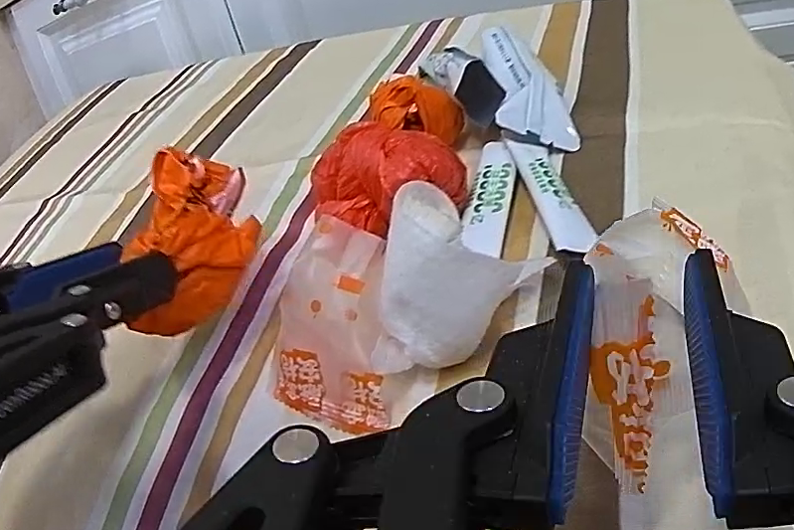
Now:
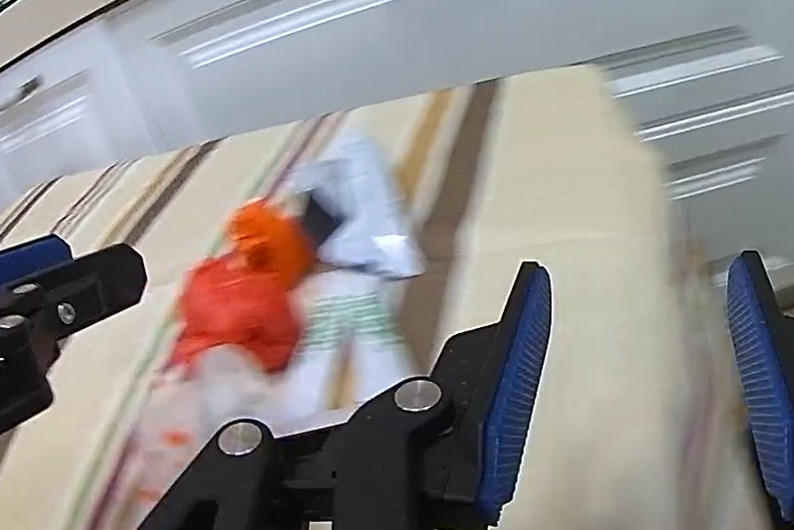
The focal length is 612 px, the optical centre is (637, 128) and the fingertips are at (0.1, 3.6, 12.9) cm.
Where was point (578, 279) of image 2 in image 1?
[748, 155]
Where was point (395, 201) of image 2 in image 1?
[552, 81]
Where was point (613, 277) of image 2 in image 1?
[782, 157]
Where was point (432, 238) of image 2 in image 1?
[582, 120]
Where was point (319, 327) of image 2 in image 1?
[485, 189]
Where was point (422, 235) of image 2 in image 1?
[573, 117]
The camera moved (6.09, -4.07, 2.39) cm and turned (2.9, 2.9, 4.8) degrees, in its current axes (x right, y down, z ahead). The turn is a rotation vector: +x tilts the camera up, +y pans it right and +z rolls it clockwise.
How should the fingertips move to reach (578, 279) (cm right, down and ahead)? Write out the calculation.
In image 1: (748, 155)
Lens distortion: small
Corrected for the turn = (748, 155) rotated by (-2.9, -2.9, -4.8) degrees = (720, 178)
Disparity in x = 720 - 578 = 142 px
Pixels from centre = 720 - 637 = 83 px
Depth = (focal length * move right - pixels from centre * move ahead) / disparity = (612 * 6.09 - 83 * 2.39) / 142 = (3727.08 - 198.37) / 142 = 3528.71 / 142 = 24.9 cm
Right of the camera ≈ -2.4 cm
Down from the camera ≈ 6.3 cm
From the fingertips = (right, down, depth) - fingertips = (-2.4, 6.3, 24.9) - (0.1, 3.6, 12.9) = (-2.5, 2.7, 12.0) cm
Would the fingertips close on that exact spot? no
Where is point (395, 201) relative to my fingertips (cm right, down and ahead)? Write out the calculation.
In image 1: (552, 81)
Lens distortion: too large to triangulate
Depth by eye ≈ 29.0 cm
Right of the camera ≈ -12.2 cm
Down from the camera ≈ 3.7 cm
From the fingertips = (right, down, depth) - fingertips = (-12.2, 3.7, 29.0) - (0.1, 3.6, 12.9) = (-12.3, 0.1, 16.1) cm
Would the fingertips close on that exact spot? no
